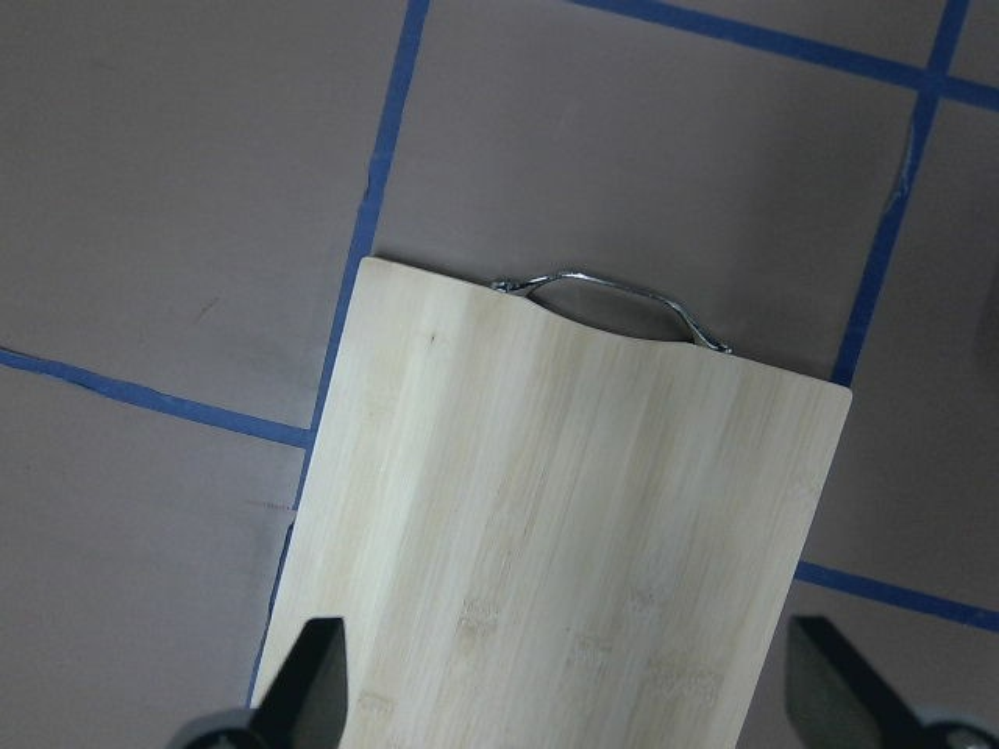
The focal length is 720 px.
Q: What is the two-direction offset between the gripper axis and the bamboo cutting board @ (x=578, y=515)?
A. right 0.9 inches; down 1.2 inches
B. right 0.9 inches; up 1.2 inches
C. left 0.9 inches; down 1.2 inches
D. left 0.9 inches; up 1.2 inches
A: A.
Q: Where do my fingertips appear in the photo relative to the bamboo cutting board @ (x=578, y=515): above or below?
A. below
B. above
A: A.
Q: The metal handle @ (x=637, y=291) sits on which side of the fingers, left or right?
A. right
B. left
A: A.
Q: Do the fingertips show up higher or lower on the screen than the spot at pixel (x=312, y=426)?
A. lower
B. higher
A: A.
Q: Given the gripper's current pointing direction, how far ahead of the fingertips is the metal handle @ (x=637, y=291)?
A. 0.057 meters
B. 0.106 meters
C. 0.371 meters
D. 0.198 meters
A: D.
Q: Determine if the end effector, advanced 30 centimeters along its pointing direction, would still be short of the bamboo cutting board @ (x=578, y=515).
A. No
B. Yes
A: A.
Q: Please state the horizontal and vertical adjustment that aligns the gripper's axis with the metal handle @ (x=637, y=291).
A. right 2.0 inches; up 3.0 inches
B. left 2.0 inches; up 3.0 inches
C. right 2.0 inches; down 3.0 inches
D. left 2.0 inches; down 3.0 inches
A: A.
